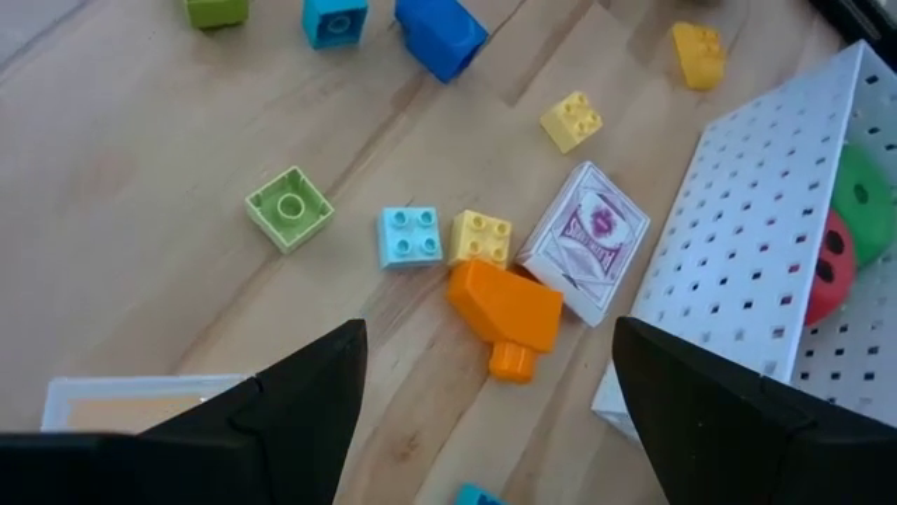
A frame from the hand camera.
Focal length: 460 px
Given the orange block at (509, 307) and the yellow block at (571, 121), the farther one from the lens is the yellow block.
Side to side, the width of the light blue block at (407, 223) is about 34mm.
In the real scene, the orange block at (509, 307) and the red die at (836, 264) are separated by 219mm, point to point.
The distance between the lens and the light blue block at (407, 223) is 255mm.
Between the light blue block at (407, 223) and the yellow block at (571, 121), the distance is 151mm.
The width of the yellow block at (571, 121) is 36mm.
